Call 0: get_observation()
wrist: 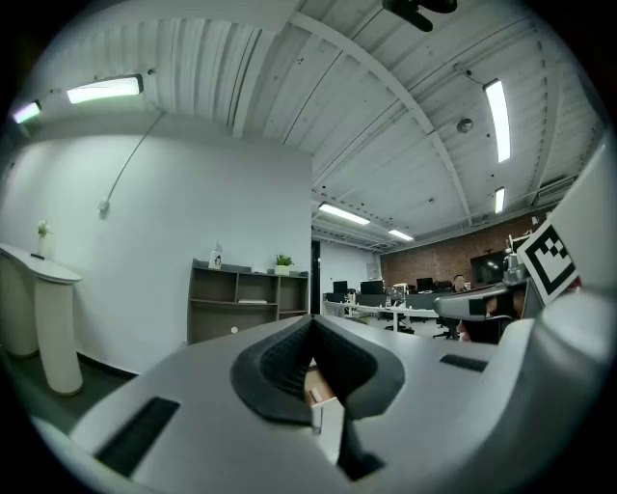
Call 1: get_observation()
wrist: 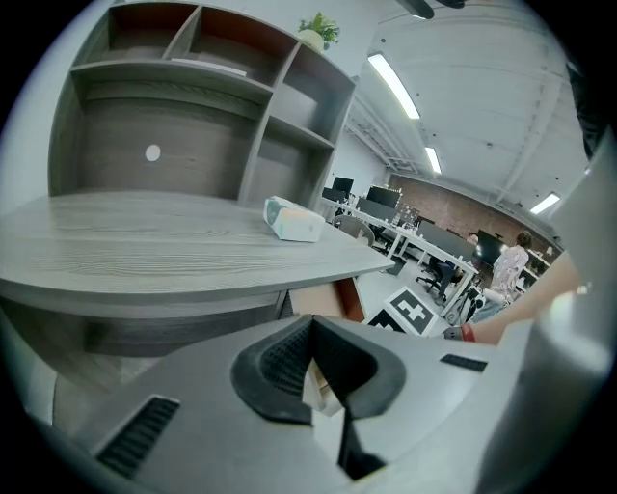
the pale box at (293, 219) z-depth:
0.24 meters
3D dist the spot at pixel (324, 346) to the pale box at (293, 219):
0.20 meters
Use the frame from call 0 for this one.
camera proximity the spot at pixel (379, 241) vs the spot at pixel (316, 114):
the spot at pixel (316, 114)
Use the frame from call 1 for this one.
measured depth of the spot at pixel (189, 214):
0.22 meters
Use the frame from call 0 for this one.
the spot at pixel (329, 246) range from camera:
4.82 meters
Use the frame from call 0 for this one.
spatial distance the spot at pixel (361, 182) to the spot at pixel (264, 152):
1.63 meters
